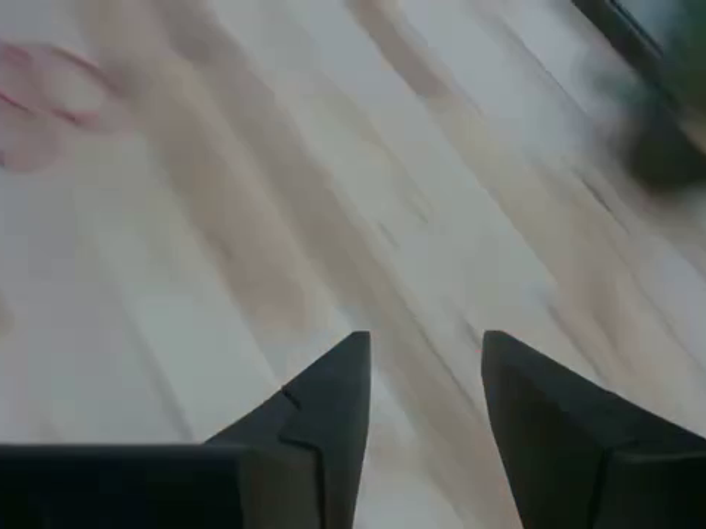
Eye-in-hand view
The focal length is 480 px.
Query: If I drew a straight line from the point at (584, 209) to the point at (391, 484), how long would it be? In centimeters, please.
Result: Around 22.3 cm.
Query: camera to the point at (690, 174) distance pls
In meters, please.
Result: Around 0.308 m.
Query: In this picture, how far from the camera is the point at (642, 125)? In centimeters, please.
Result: Around 31.9 cm.
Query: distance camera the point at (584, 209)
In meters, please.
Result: Around 0.321 m.
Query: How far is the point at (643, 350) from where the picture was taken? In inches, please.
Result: Around 11.0 in.
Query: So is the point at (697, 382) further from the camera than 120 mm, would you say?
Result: Yes.
